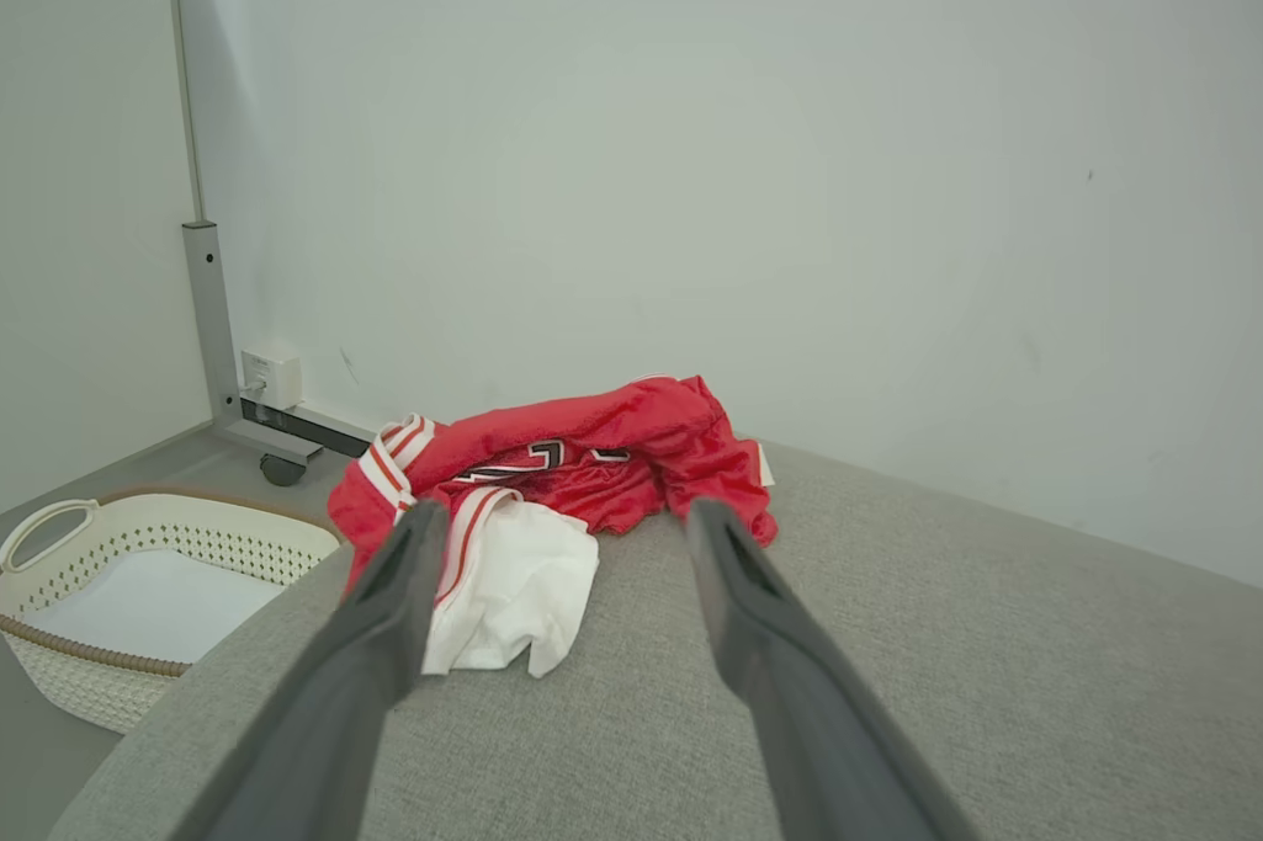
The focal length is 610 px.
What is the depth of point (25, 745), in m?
0.528
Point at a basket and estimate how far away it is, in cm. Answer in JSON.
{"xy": [232, 533], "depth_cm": 67.7}
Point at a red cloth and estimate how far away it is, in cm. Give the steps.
Position in the image: (615, 453)
Edge pixels: (335, 520), (760, 452)
Size in pixels = √((760 - 335)² + (520 - 452)²) = 430 px
Real size ≈ 23.0 cm
Distance from the camera = focal length · real size / size in pixels = 610 · 23.0 / 430 = 32.6 cm
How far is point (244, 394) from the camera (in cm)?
102.4
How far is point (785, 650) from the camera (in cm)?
7.1
